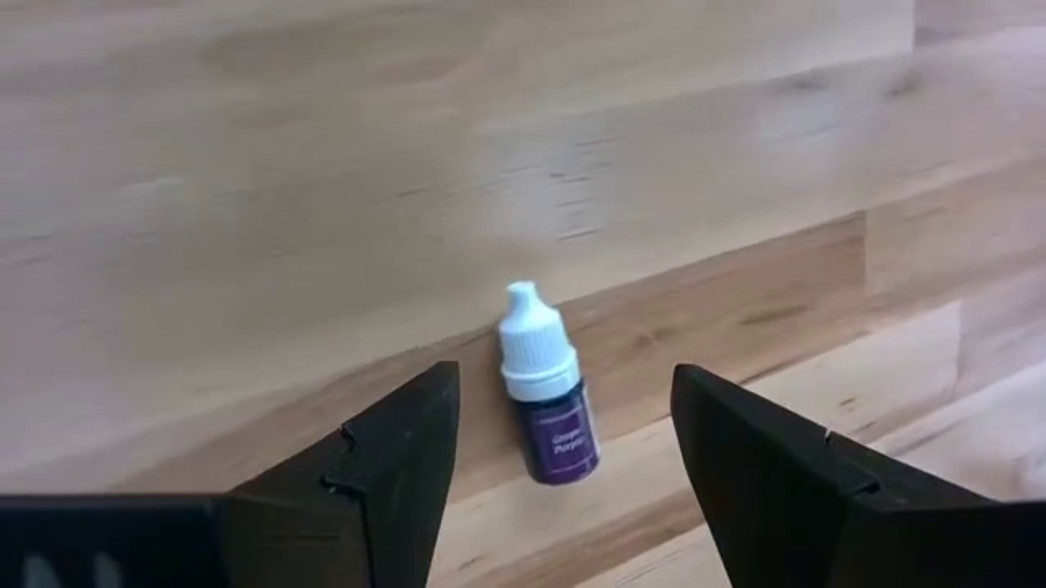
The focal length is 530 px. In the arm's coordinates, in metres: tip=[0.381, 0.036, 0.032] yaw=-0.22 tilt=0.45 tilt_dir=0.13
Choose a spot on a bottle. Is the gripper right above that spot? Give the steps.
Bottle: at (540, 366)
Spot straight below the gripper: (531, 361)
Gap right in the image ≈ 0.002 m
Gap up in the image ≈ -0.002 m
Image right, in the arm's axes = (cos(yaw), sin(yaw)) = (cos(-0.22), sin(-0.22)) = (0.976, -0.218)
Image up, in the arm's axes = (-sin(yaw), cos(yaw)) = (0.218, 0.976)
Move = gap right × image right + gap up × image up = 0.002 × (0.976, -0.218) + (-0.002) × (0.218, 0.976) = (0.002, -0.002) m
Target = tip + move = (0.381, 0.036) + (0.002, -0.002) = (0.383, 0.034) m
Distance to move = √(0.002² + (-0.002)²) = 0.003 m
Lined up (within 0.02 m)? 0.003 < 0.02, so yes
